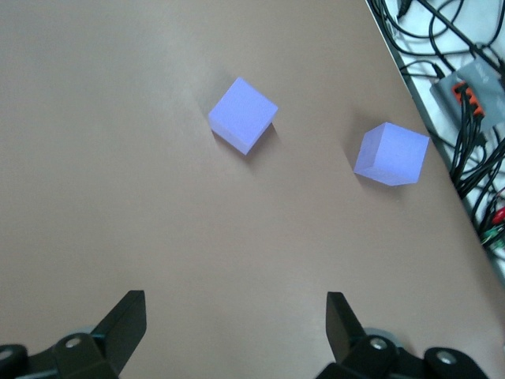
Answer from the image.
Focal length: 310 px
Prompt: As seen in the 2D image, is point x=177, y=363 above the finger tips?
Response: No.

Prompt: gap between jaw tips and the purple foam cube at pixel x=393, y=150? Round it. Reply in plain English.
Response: Roughly 30 centimeters.

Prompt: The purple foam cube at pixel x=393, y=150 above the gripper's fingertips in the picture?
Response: Yes.

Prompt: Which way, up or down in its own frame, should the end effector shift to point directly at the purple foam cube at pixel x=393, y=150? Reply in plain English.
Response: Move the gripper up.

